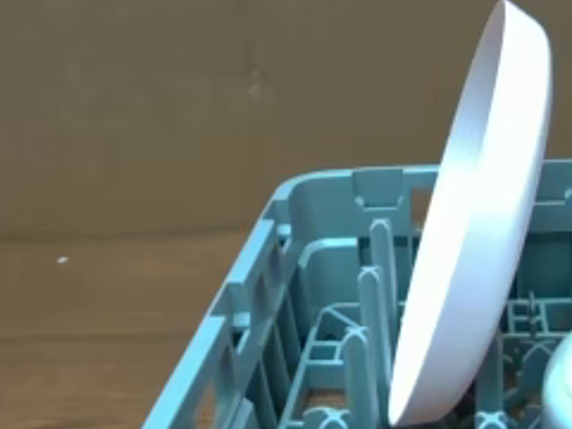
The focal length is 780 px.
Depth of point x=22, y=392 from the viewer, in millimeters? Roughly 468mm from the viewpoint.
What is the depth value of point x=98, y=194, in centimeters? Its depth is about 66.5cm.
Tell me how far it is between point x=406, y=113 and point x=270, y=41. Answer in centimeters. Roughly 11.5cm.
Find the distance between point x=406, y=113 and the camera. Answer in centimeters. Roughly 59.0cm.
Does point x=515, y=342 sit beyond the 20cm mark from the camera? yes
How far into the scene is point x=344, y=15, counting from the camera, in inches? Point x=344, y=15 sits about 22.4in away.
